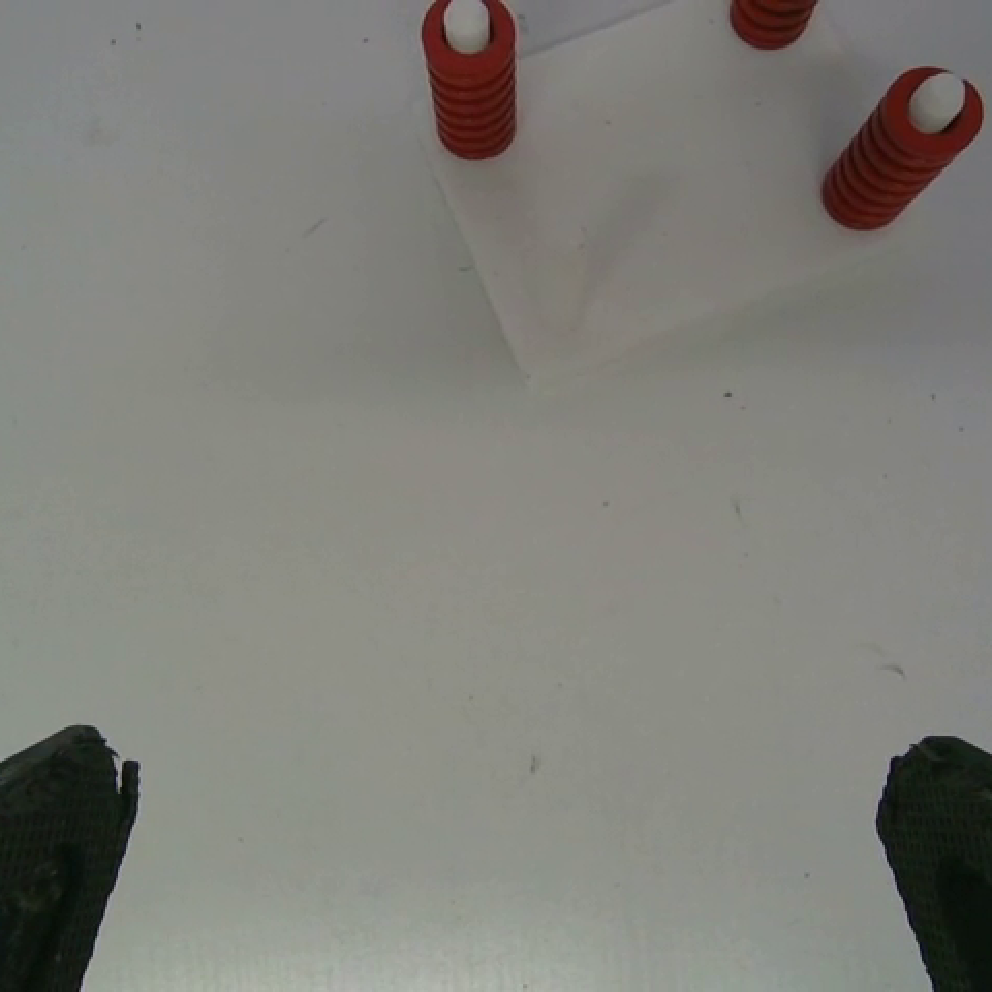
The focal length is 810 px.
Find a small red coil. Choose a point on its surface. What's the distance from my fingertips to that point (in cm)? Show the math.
Where the fingertips would meet: pixel (497, 777), depth ≈ 9.6 cm
Small red coil: pixel (891, 160), depth ≈ 25.5 cm
Forward = object depth − fingertip depth = 25.5 − 9.6 = 15.9 cm
Right of the fingertips ≈ 12.6 cm
Down from the fingertips ≈ -14.1 cm
Total distance = √(forward² + right² + down²) = √(15.9² + 12.6² + (-14.1)²) = 24.7 cm
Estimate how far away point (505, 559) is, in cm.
29.4
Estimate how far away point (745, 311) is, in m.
0.30
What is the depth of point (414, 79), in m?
0.33
